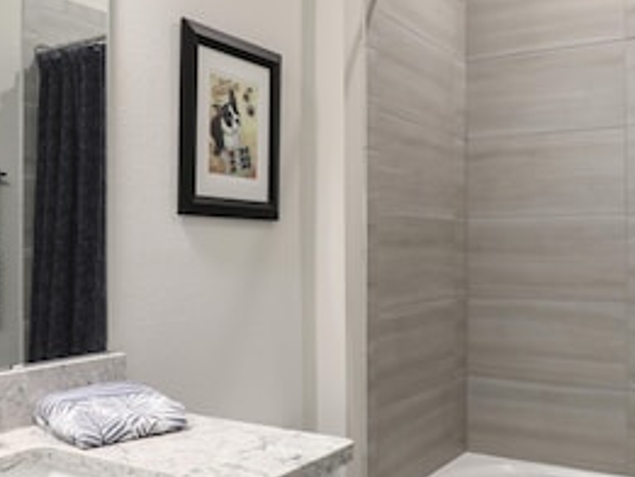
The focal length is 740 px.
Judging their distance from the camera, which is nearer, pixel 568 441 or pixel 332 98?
pixel 332 98

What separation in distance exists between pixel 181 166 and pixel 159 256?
0.21 meters

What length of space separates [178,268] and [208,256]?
0.34 feet

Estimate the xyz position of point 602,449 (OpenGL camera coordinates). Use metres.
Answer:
(1.00, -0.74, -2.55)

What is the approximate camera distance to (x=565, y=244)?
262cm

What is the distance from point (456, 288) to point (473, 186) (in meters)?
0.40

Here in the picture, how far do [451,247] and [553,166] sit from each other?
47 centimetres

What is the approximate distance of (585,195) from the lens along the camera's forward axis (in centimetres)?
258

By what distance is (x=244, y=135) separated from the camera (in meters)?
1.86

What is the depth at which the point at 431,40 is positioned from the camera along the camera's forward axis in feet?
8.53

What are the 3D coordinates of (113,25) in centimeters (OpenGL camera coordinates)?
(-42, 44, -152)

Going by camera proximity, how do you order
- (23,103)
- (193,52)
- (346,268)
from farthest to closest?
(346,268) > (193,52) > (23,103)

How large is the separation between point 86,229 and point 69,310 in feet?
0.53

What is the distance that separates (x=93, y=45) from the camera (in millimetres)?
1485

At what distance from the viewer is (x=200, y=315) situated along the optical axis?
173 centimetres

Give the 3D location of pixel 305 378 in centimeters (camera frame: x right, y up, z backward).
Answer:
(-3, -40, -212)

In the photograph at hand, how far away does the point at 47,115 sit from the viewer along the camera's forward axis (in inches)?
55.3

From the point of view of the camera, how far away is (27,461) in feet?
3.95

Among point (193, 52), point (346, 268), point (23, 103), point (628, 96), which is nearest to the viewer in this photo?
point (23, 103)

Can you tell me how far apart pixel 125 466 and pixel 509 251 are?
192 centimetres

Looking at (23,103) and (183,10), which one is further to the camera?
(183,10)

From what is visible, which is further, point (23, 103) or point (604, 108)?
point (604, 108)

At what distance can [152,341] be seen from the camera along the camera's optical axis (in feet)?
5.26
